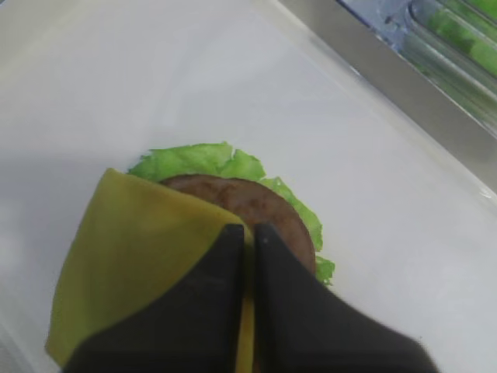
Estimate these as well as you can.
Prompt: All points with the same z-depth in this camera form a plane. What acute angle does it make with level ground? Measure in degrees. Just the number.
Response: 10

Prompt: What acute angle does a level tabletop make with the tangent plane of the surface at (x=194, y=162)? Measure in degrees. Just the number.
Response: 13

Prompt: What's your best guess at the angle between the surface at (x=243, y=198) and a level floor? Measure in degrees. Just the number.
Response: 14

